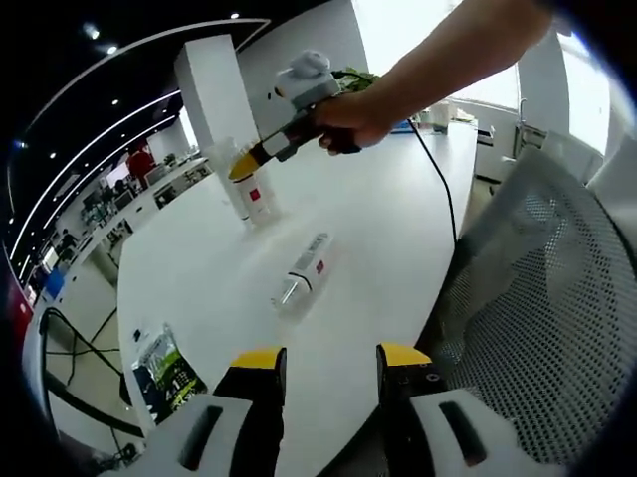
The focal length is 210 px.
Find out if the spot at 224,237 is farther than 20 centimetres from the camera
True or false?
True

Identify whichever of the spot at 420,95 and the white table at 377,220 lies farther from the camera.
The farther one is the white table at 377,220.

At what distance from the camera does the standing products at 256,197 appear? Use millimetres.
Somewhere near 350 millimetres.

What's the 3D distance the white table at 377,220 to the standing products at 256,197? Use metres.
About 0.213 metres apart.

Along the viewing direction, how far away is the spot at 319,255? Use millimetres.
Approximately 257 millimetres.

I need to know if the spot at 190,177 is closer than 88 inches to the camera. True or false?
False

